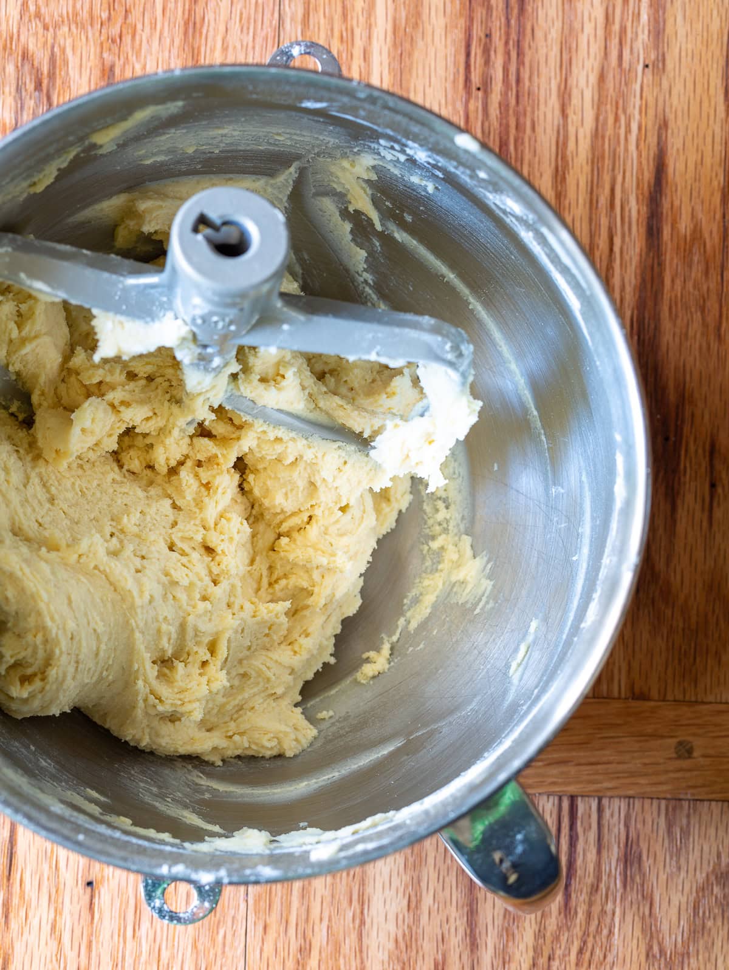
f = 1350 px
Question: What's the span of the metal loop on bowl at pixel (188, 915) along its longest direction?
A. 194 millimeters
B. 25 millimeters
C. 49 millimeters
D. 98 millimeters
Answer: B

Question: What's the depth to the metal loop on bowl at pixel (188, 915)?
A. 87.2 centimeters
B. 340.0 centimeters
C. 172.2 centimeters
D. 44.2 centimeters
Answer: D

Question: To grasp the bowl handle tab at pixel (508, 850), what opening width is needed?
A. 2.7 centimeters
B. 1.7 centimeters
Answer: A

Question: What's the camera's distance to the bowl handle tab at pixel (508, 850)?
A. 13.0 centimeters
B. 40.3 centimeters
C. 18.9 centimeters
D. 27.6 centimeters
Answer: B

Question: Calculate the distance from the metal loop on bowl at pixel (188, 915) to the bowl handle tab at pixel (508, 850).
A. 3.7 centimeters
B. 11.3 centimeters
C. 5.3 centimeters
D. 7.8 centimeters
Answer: B

